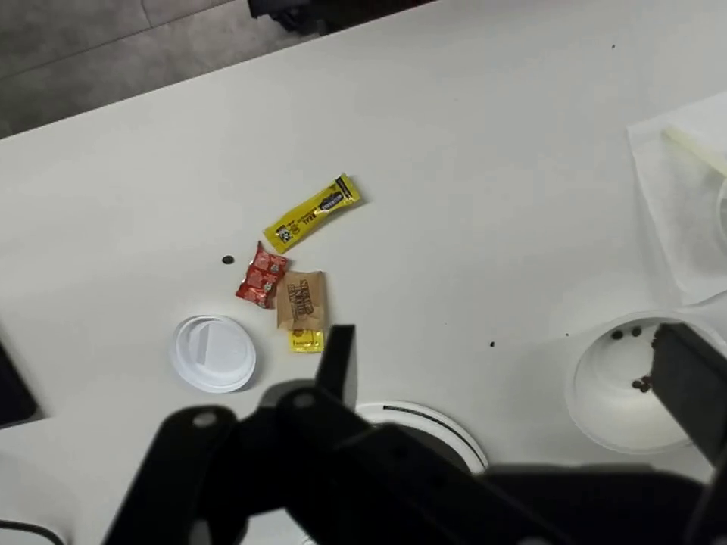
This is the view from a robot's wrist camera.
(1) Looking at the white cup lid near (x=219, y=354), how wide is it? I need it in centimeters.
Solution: about 9.2 cm
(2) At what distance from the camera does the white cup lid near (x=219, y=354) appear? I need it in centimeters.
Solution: about 60.6 cm
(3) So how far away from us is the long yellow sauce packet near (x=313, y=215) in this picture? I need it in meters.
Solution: about 0.535 m
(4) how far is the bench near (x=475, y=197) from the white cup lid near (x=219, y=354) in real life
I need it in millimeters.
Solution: about 324 mm
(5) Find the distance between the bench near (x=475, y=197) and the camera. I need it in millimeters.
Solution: about 525 mm
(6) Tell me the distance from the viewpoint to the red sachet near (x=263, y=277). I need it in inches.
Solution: about 22.2 in
